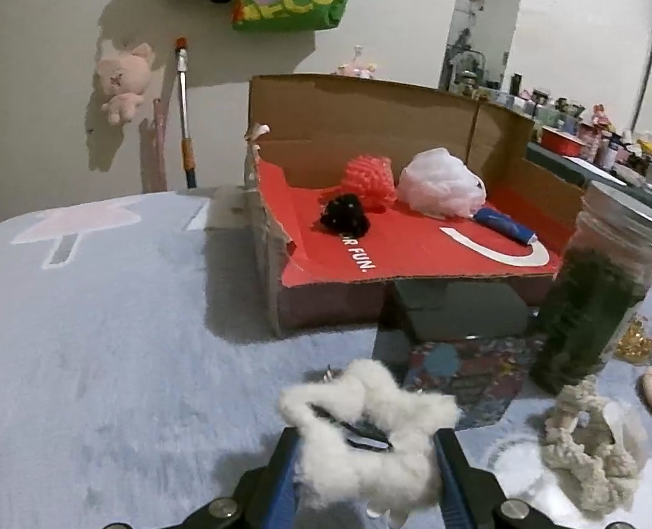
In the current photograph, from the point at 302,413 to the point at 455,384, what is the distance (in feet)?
0.24

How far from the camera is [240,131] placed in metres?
1.21

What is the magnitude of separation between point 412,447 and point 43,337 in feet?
0.80

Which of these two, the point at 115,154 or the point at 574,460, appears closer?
the point at 574,460

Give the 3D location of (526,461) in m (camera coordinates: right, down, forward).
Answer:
(0.101, 0.096, 0.151)

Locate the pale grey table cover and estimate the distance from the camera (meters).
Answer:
[60,359], 0.188 meters

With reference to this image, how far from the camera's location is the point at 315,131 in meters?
0.42

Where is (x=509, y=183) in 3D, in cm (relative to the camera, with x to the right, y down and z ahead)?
(25.4, -12.6, 48.3)

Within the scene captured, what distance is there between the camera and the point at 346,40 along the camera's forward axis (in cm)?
113.2

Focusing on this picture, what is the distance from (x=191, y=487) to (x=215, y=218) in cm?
27.0

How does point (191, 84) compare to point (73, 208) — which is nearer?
point (73, 208)

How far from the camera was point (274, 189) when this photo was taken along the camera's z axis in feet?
1.16

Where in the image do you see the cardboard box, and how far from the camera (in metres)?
(367, 119), 0.424 metres

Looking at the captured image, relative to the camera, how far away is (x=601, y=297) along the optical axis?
162 millimetres

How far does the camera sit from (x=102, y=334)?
0.689 feet

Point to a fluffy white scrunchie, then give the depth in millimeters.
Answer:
[367, 444], 109 millimeters

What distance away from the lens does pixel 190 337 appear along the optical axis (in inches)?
8.43

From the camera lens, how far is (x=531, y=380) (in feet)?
0.66

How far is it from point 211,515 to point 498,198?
1.721 feet

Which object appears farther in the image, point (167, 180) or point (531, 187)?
point (167, 180)
